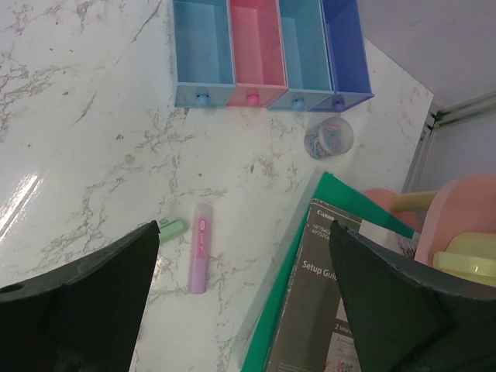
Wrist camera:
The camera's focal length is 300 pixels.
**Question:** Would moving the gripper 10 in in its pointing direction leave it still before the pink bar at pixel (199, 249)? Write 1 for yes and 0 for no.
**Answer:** 0

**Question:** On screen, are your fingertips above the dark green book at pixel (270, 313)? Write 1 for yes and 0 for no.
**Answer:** 1.

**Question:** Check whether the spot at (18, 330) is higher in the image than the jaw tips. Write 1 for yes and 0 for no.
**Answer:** 0.

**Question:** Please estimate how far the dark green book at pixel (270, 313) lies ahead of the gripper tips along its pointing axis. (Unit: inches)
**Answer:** 2.1 in.

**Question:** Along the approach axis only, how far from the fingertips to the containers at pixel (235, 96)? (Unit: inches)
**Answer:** 11.3 in.

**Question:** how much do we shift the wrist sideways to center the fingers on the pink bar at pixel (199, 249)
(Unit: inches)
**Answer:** 2.4 in left.

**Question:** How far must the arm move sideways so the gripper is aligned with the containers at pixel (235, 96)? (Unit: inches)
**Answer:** 0.4 in left.

